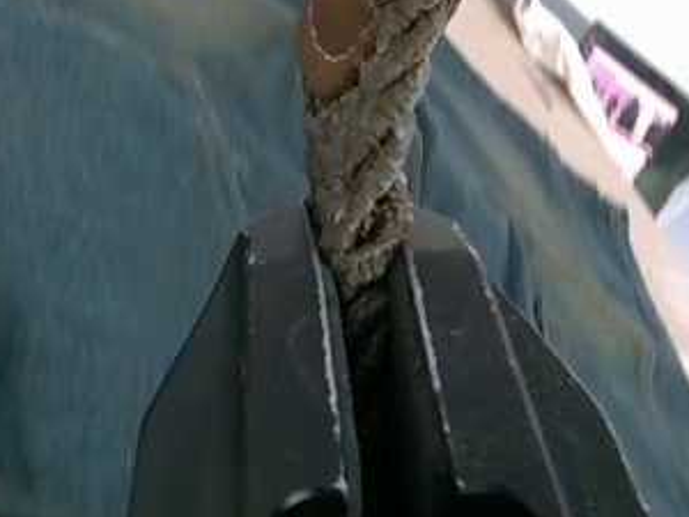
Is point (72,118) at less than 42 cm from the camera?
yep
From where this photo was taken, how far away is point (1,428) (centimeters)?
14.8 cm
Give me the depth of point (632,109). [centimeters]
102.9 cm
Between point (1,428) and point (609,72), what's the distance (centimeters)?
91.2 cm
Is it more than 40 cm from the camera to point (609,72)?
yep
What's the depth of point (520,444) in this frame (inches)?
2.5 in
